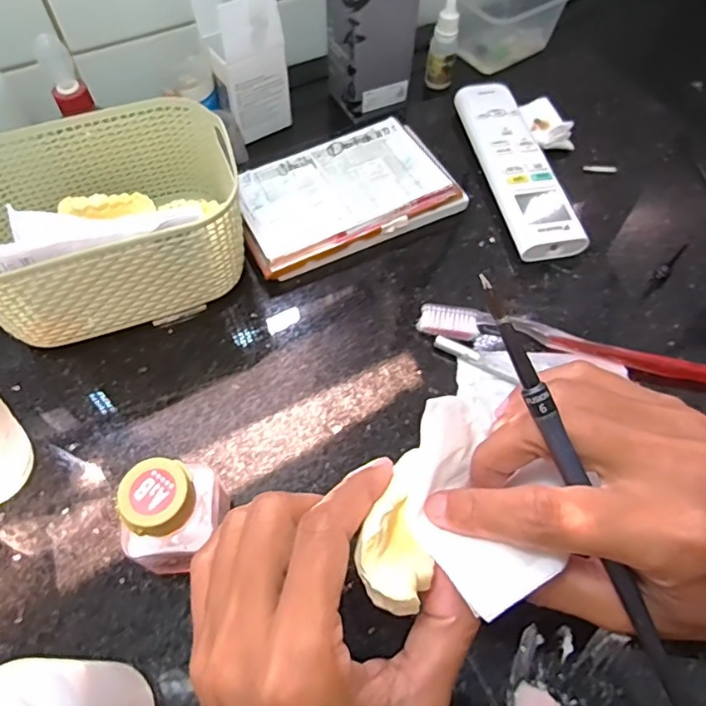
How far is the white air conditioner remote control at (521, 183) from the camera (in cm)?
41.9
